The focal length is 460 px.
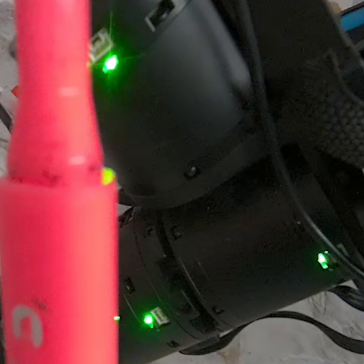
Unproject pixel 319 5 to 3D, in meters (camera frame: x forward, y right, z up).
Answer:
(0.119, 0.028, 0.035)

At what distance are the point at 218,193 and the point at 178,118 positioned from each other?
0.124 feet

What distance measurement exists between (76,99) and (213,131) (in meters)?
0.076

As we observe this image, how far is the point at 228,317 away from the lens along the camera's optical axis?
0.160m

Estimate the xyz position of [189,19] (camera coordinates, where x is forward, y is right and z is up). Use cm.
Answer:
(11.4, 0.0, 3.3)

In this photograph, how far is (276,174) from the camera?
133mm

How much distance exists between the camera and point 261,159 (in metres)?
0.146

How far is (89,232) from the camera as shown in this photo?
0.051 m

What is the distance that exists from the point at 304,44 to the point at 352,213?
0.169 feet

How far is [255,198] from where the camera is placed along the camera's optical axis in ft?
0.483

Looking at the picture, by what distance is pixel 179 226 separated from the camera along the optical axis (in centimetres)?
15.6

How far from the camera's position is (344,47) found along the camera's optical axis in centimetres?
12.3

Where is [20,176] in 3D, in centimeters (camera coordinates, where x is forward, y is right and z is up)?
(5.0, -1.8, 0.1)

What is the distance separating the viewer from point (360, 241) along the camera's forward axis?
0.153 m

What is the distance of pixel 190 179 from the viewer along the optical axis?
13.1cm
